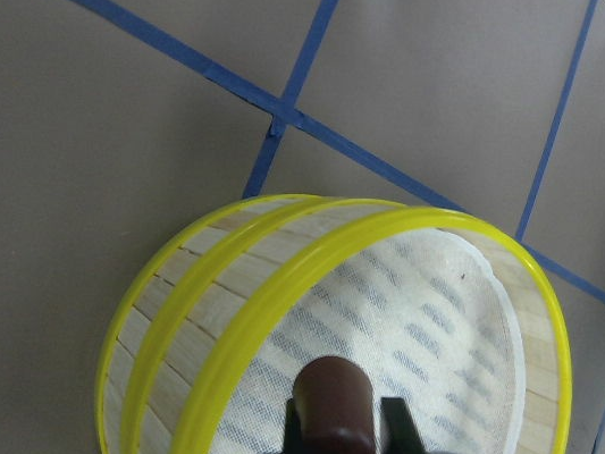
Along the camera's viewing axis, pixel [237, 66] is 29.1 centimetres out.
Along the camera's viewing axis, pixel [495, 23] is 39.3 centimetres out.
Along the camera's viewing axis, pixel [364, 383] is 15.3 centimetres out.
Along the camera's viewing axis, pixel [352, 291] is 23.4 centimetres out.
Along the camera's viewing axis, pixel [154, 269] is 26.5 centimetres out.
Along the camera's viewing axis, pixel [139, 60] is 26.3 centimetres out.
